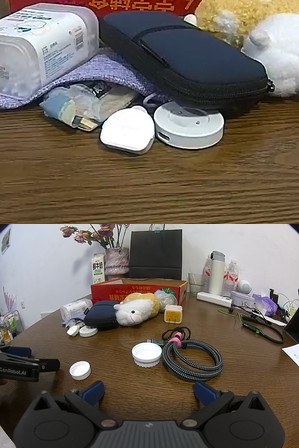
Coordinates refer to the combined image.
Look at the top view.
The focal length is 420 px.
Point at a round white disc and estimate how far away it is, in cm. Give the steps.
Pixel: (188, 127)
Endpoints: (153, 119), (222, 136)
Apparent size = √((222 - 153)² + (136 - 119)²) = 71 px
Real size ≈ 4.0 cm
Depth = focal length · real size / apparent size = 420 · 4.0 / 71 = 23.7 cm
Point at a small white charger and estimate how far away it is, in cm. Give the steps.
Pixel: (127, 131)
Endpoints: (103, 122), (154, 134)
Apparent size = √((154 - 103)² + (134 - 122)²) = 52 px
Real size ≈ 2.8 cm
Depth = focal length · real size / apparent size = 420 · 2.8 / 52 = 22.6 cm
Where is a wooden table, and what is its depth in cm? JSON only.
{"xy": [83, 207], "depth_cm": 19.0}
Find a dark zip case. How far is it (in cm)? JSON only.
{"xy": [187, 64], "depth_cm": 23.7}
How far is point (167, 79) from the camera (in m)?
0.236
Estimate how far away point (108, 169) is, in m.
0.214
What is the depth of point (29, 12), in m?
0.288
